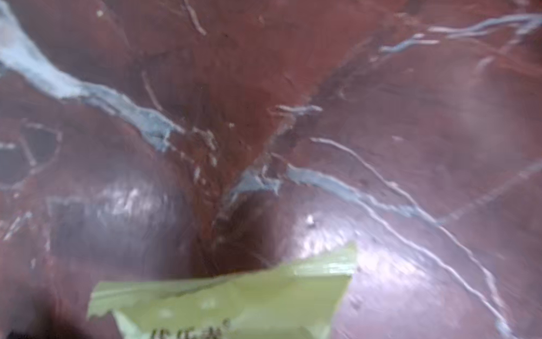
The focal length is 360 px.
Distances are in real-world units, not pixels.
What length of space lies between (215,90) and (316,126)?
2.8 centimetres

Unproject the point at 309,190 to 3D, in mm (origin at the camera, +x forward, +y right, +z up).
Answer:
(106, 10, -6)

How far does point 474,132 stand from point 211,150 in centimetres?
7.1

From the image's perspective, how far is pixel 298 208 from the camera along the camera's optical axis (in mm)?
108

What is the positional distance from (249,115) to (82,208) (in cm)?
5.5

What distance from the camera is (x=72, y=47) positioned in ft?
0.282

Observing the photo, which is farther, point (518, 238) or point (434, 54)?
point (518, 238)

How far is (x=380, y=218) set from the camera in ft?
0.366

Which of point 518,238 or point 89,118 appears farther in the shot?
point 518,238

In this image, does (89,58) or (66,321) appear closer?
(89,58)

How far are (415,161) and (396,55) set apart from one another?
0.028 m

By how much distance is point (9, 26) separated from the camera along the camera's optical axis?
0.083 metres

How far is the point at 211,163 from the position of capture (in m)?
0.100

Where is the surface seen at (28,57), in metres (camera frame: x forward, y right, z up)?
(0.086, -0.062, 0.027)

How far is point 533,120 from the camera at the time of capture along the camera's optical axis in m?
0.105

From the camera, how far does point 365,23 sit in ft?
0.301

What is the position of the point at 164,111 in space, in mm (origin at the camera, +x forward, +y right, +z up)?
(94, -29, 15)

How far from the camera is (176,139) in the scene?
3.82 inches

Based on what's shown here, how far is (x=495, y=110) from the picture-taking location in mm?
103

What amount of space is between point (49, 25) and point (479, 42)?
107 millimetres
